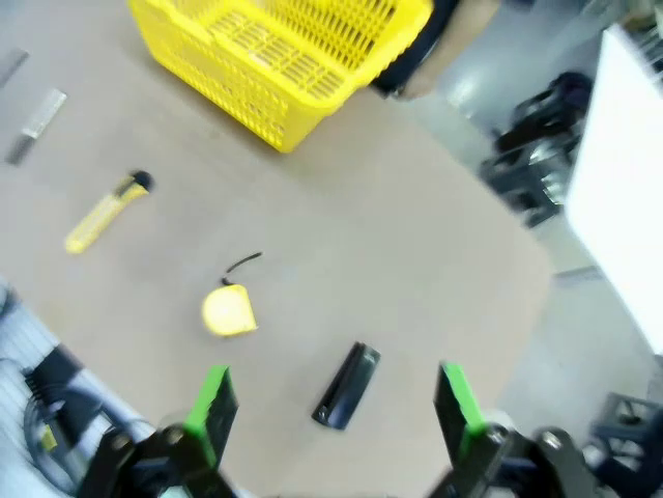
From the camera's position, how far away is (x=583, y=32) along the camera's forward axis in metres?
2.140

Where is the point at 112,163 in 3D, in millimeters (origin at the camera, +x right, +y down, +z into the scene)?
(-301, -134, 444)

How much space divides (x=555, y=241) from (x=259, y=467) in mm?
1956

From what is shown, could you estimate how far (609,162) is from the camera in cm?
77.0

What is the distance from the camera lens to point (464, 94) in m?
1.911

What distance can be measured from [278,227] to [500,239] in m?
0.371

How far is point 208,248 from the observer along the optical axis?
46.4 centimetres

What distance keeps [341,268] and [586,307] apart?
205.7cm

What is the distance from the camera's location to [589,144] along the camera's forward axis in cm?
75.2

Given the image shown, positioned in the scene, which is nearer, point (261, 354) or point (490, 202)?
point (261, 354)

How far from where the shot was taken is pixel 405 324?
0.519 metres

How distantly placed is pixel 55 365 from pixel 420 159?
69.3cm

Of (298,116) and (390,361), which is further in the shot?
(390,361)

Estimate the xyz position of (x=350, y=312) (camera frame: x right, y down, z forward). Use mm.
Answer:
(26, 70, 501)

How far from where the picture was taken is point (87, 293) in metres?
0.410

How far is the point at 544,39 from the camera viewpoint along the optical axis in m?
2.316

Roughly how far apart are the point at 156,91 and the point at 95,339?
360 mm

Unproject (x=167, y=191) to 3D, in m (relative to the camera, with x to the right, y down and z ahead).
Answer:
(-0.217, -0.092, 0.460)

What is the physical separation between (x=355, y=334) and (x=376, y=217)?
0.552ft

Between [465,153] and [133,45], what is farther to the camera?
[465,153]

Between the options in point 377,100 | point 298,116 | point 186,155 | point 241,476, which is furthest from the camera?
point 377,100

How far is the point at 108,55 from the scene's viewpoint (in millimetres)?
463

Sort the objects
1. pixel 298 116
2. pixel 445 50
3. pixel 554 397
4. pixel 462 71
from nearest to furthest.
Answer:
pixel 298 116 < pixel 445 50 < pixel 554 397 < pixel 462 71
